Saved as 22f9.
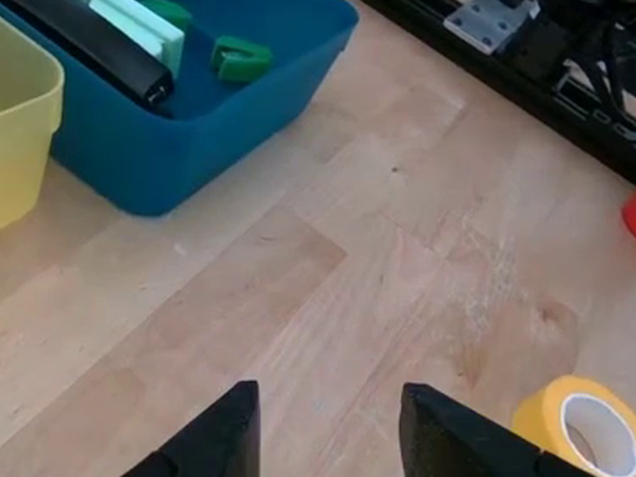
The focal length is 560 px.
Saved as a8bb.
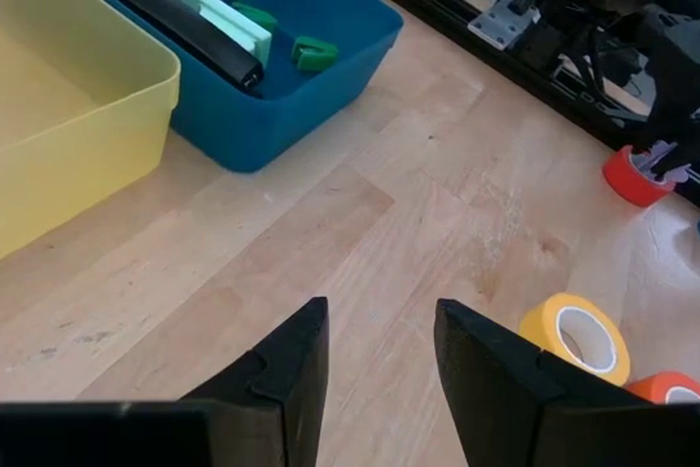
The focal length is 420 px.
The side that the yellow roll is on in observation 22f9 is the right.
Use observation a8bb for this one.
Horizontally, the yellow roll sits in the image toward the right.
